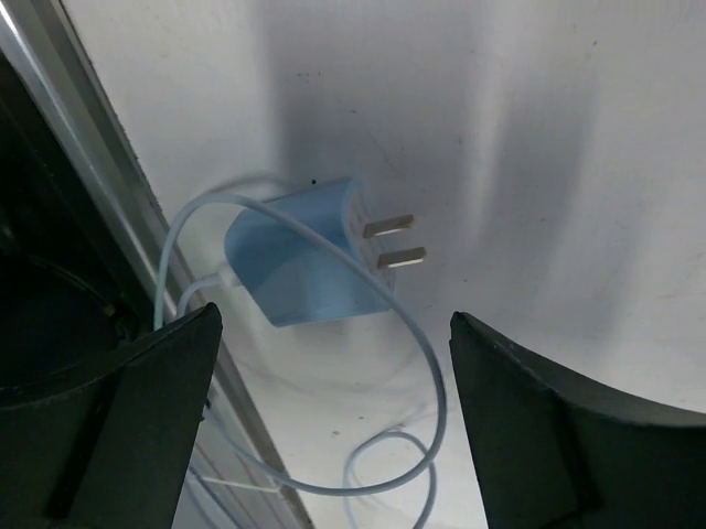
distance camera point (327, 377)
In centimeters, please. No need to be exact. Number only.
22

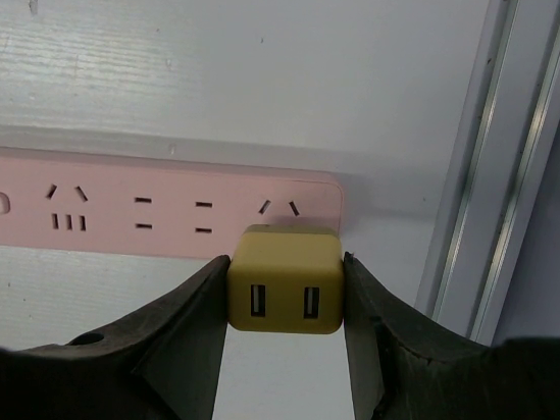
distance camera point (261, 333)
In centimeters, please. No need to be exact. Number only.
24

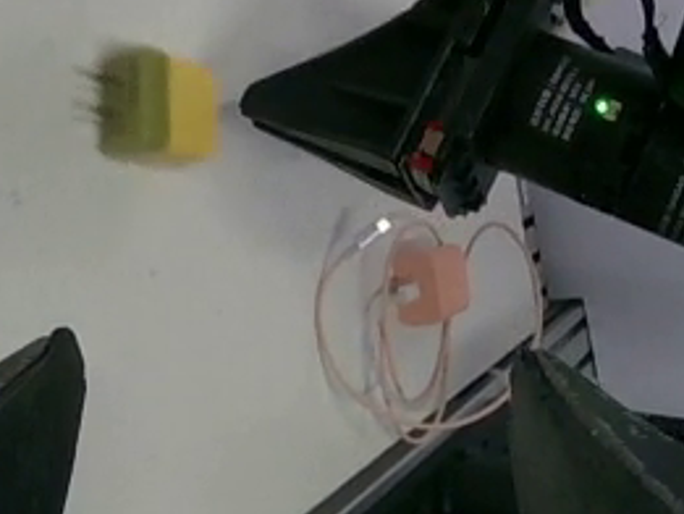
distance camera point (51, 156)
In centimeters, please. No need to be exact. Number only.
38

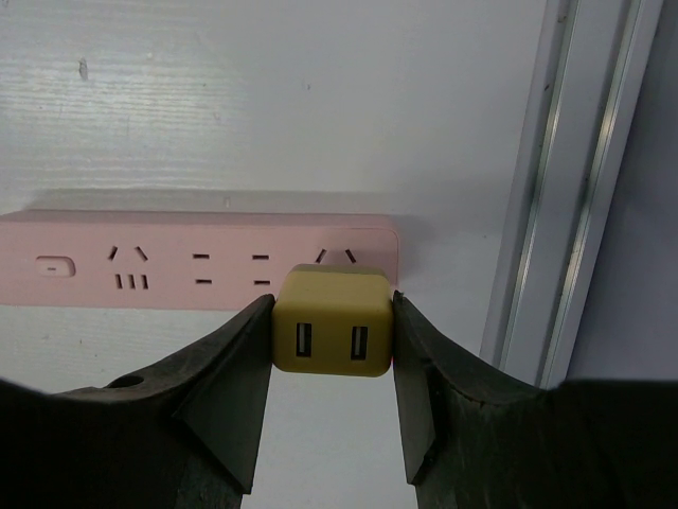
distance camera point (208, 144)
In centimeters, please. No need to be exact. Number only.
20

